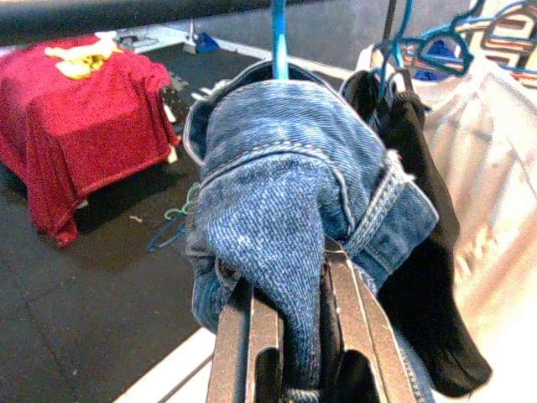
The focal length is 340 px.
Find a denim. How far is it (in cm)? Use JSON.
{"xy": [295, 171], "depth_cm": 8.7}
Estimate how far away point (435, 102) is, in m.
0.394
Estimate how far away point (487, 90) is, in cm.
35.0
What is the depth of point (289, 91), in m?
0.106
